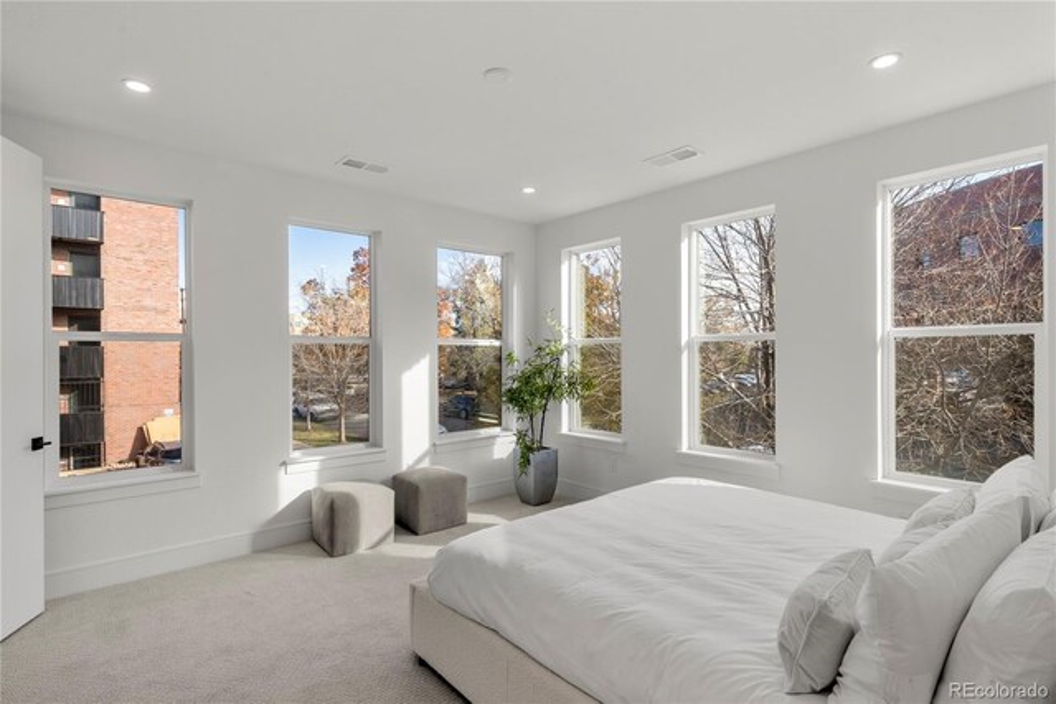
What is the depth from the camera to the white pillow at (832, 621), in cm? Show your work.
Opposite edges: (839, 554), (799, 694)
Real size across the view ≈ 35.4 cm
Size in pixels = sqrt((839 - 799)^2 + (694 - 554)^2) = 146 px
Focal length ≈ 550 px
Distance = focal length * real size / size in pixels = 550 * 35.4 / 146 = 133.4 cm
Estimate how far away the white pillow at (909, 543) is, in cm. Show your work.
Opposite edges: (877, 565), (942, 522)
Real size across the view ≈ 22.9 cm
Size in pixels = sqrt((942 - 877)^2 + (565 - 522)^2) = 78 px
Distance = focal length * real size / size in pixels = 550 * 22.9 / 78 = 161.5 cm
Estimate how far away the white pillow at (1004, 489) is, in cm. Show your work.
Opposite edges: (1030, 456), (1031, 532)
Real size across the view ≈ 26.2 cm
Size in pixels = sqrt((1031 - 1030)^2 + (532 - 456)^2) = 76 px
Distance = focal length * real size / size in pixels = 550 * 26.2 / 76 = 189.6 cm
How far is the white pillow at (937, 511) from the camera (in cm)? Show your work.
Opposite edges: (905, 526), (975, 498)
Real size across the view ≈ 25.8 cm
Size in pixels = sqrt((975 - 905)^2 + (526 - 498)^2) = 75 px
Distance = focal length * real size / size in pixels = 550 * 25.8 / 75 = 189.2 cm
